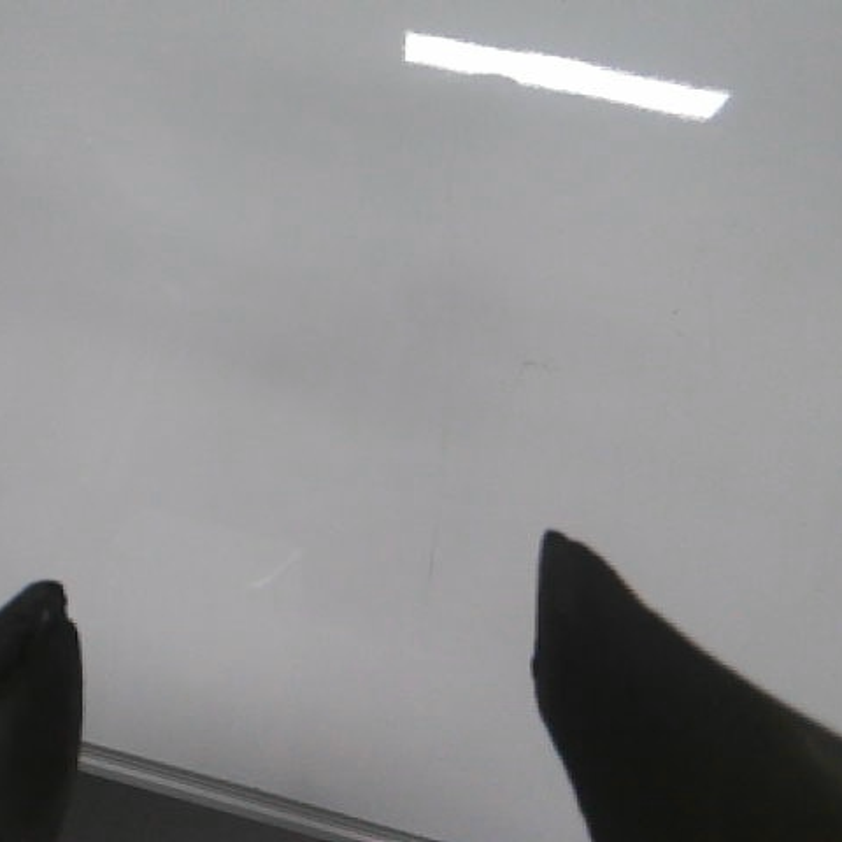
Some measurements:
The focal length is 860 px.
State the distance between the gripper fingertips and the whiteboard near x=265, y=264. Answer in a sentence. Distance from the claw tips to the whiteboard near x=265, y=264 is estimated at 244 millimetres.
